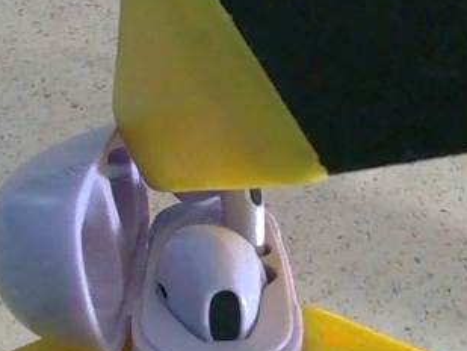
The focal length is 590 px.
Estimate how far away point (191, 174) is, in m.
0.074
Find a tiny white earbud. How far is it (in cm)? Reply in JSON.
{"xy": [210, 273], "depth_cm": 6.5}
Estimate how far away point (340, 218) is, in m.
0.326
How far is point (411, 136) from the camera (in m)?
0.052
